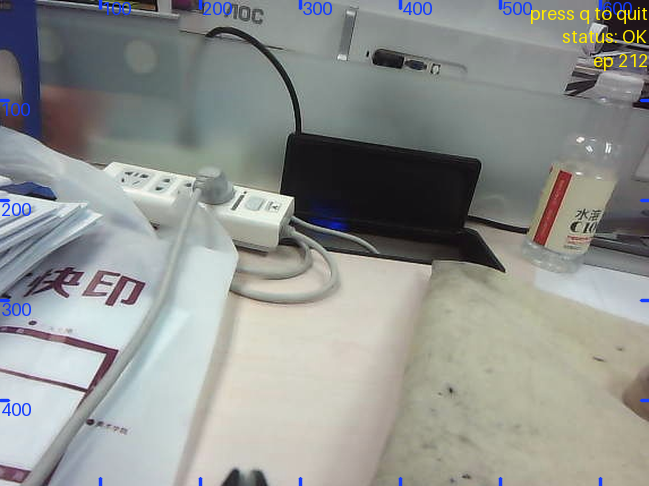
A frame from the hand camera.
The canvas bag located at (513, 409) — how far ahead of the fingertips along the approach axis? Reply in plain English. For the fingertips to be even with the canvas bag located at (513, 409), the arm must advance 152 millimetres.
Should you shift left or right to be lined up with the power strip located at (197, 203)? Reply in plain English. Relative to the gripper, the power strip located at (197, 203) is on the left.
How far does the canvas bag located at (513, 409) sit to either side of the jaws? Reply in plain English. I need to move sideways to line up with the canvas bag located at (513, 409), and the move is 129 millimetres right.
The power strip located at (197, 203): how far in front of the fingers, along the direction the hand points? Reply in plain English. Projected onto the approach axis, the distance from the fingertips to the power strip located at (197, 203) comes to 381 millimetres.
